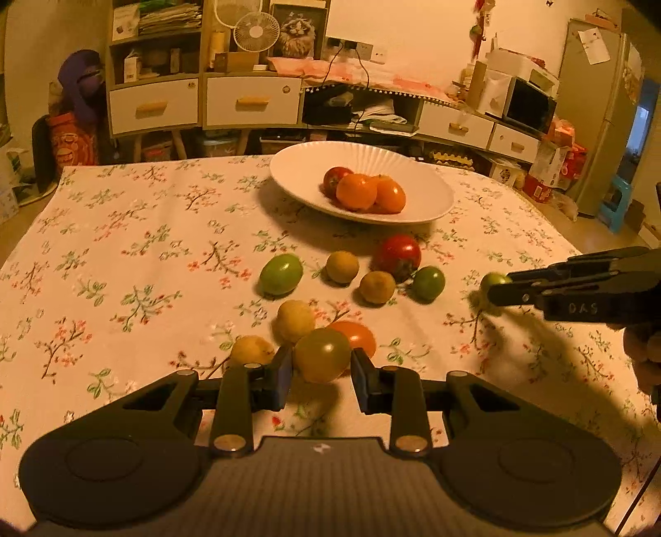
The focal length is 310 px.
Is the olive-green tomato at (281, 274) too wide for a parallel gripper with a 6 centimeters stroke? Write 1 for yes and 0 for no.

0

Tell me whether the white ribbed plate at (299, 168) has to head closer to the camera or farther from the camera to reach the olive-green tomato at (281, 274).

closer

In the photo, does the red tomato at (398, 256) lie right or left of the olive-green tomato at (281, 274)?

right

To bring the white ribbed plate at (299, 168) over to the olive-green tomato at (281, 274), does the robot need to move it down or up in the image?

down

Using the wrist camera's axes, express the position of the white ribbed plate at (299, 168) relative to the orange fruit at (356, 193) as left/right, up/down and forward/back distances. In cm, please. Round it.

left 6 / up 5 / forward 5

